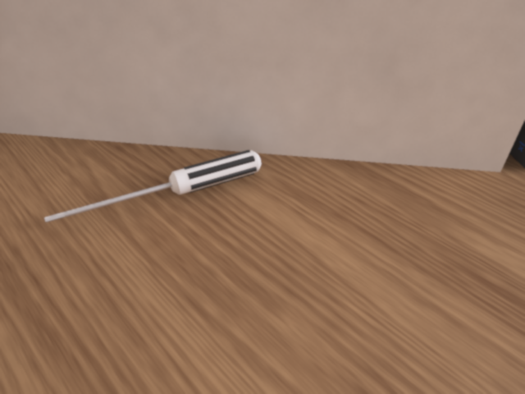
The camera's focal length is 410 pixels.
further back: pixel (171, 143) or the screwdriver at (189, 179): Pixel (171, 143)
further back: pixel (519, 236) or pixel (27, 66): Pixel (27, 66)
further back: pixel (227, 25) or pixel (174, 167): Pixel (174, 167)
pixel (249, 67) camera distance: 9.8 in
range to pixel (318, 196): 9.9 in
Euclidean distance pixel (318, 196) to the screwdriver at (189, 179): 3.1 in
